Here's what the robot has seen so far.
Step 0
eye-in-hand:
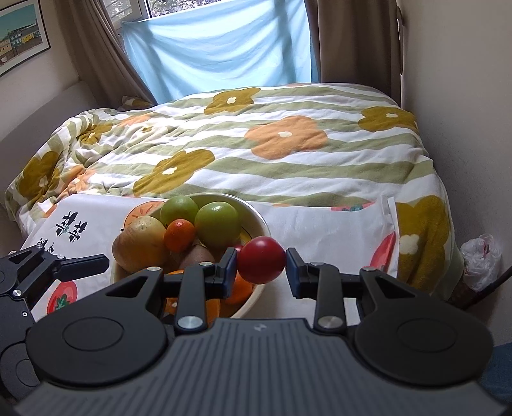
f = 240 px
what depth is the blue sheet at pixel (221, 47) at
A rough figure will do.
132 cm
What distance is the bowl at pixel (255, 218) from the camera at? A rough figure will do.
27 cm
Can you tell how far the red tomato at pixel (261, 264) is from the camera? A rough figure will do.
13 cm
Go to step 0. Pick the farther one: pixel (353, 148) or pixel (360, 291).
pixel (353, 148)
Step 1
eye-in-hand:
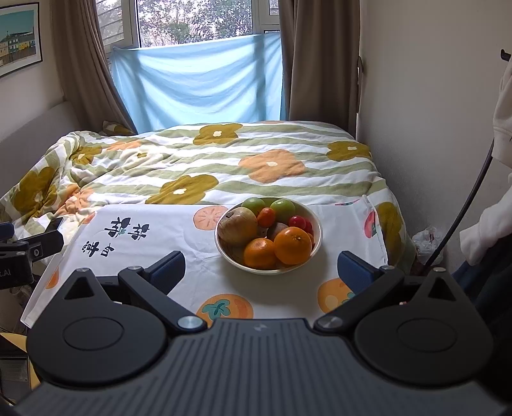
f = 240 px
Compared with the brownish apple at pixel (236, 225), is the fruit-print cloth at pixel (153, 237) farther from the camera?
yes
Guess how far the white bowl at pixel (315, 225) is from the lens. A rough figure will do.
45 cm
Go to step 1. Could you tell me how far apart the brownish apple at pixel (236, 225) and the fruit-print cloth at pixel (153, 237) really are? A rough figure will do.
21 cm
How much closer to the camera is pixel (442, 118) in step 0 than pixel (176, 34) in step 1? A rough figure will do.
66 cm
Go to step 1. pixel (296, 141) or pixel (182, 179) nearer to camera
pixel (182, 179)
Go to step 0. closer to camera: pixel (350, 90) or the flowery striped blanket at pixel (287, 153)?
the flowery striped blanket at pixel (287, 153)
